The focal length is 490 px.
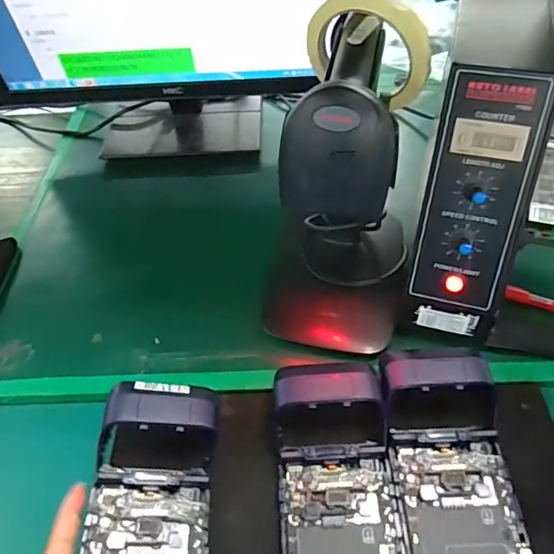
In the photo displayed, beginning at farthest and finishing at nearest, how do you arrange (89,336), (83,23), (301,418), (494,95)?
(83,23)
(89,336)
(301,418)
(494,95)

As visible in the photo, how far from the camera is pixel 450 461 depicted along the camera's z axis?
1.239 feet

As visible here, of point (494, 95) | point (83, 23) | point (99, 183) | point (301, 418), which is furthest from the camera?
point (99, 183)

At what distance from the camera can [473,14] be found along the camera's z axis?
1.203 ft

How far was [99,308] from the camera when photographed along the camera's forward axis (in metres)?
0.496

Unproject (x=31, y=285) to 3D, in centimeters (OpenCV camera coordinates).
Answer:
(-25.4, 0.7, 50.9)

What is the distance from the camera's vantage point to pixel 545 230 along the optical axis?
36.4 centimetres

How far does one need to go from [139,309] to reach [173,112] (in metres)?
0.308

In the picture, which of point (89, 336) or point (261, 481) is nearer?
point (261, 481)

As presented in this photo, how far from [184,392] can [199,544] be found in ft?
0.320

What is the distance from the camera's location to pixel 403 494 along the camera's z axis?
0.367m

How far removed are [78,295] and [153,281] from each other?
7.8 centimetres

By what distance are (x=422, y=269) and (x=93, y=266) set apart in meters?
0.343

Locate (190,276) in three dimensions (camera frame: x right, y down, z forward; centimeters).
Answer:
(-8.9, -0.3, 51.1)

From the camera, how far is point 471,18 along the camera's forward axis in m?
0.363

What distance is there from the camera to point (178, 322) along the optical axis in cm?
47.0

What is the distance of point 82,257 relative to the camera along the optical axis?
1.772 ft

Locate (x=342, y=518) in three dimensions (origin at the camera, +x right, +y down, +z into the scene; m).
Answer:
(0.044, 0.162, 0.359)

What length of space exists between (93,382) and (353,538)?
0.793 ft

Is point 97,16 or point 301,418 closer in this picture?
point 301,418

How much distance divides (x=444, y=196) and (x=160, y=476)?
0.949 feet

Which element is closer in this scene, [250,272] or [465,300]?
[465,300]

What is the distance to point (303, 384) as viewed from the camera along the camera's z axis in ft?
1.259
